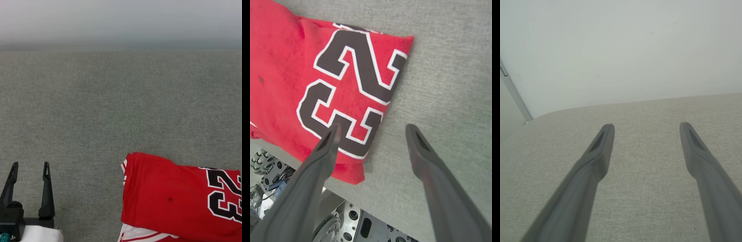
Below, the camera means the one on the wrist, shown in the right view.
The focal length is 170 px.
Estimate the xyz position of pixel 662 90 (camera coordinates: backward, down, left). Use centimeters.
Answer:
(-60.8, -11.5, -15.4)

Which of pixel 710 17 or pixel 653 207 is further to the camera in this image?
pixel 710 17

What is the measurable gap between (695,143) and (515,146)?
0.414 m

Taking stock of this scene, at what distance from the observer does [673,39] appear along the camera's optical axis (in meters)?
0.511

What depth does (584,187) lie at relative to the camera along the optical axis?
72mm

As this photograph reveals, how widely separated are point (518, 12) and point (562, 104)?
0.336 m

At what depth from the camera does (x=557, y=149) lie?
33.8cm

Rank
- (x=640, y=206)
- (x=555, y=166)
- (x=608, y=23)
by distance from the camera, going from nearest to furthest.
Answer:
(x=640, y=206), (x=555, y=166), (x=608, y=23)

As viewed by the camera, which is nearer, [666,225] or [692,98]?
[666,225]

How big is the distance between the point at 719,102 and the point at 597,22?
1.477 ft

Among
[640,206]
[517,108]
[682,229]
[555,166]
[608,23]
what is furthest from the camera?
[517,108]

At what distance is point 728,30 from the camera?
0.456m

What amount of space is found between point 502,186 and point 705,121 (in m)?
0.359

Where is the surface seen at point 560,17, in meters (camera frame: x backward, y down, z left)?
(-0.559, -0.330, 0.191)

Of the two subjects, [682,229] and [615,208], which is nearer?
[682,229]

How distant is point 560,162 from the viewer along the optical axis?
30.1 cm

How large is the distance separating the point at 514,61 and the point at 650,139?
2.074ft

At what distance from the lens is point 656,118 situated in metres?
0.352

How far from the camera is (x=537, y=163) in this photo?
31.7 centimetres

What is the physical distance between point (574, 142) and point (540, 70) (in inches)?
17.85

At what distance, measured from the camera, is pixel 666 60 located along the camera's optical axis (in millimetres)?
550

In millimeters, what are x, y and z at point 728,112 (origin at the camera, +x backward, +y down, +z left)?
(-312, -17, -223)

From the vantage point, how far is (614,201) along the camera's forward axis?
0.215m
